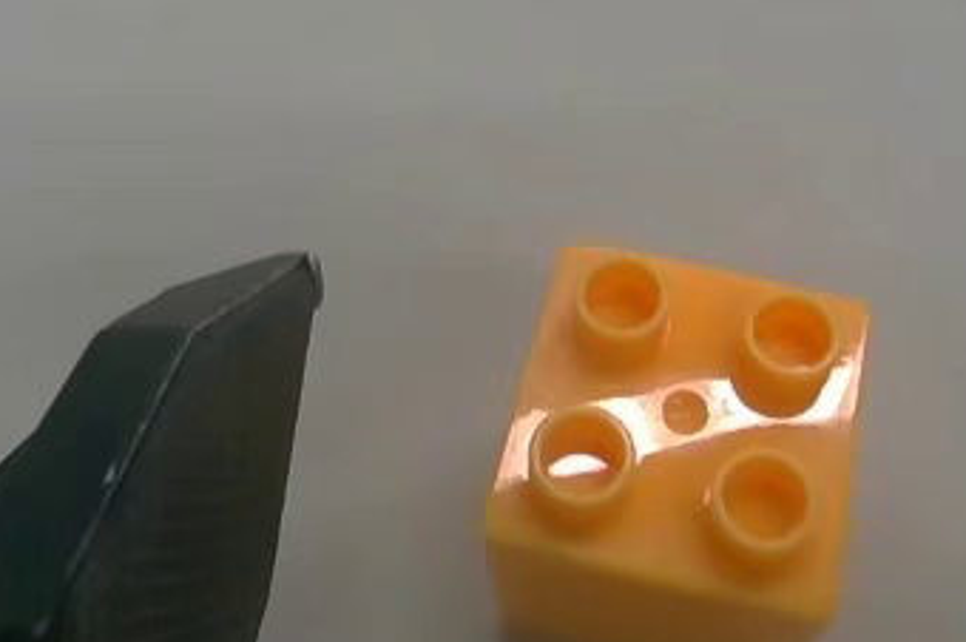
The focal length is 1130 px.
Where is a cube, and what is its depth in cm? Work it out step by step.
Pixel: (680, 461)
Opposite edges: (509, 431), (850, 507)
Size in pixels = sqrt((850 - 509)^2 + (507 - 431)^2) = 349 px
Physical size ≈ 3.1 cm
Depth = focal length * physical size / size in pixels = 1130 * 3.1 / 349 = 10.0 cm
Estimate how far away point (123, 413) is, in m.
0.066
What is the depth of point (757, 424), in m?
0.102
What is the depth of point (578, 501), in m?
0.096
